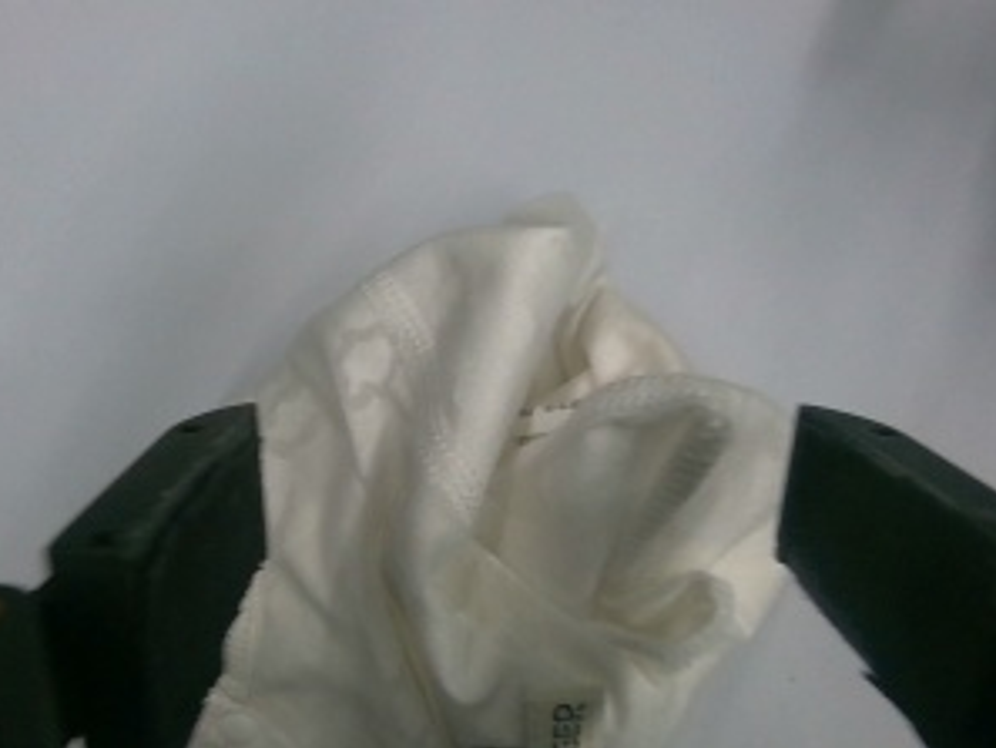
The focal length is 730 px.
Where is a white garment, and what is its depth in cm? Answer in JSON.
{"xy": [514, 578], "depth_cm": 12.1}
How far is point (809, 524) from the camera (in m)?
0.092
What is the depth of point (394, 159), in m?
0.243
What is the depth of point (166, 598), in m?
0.069
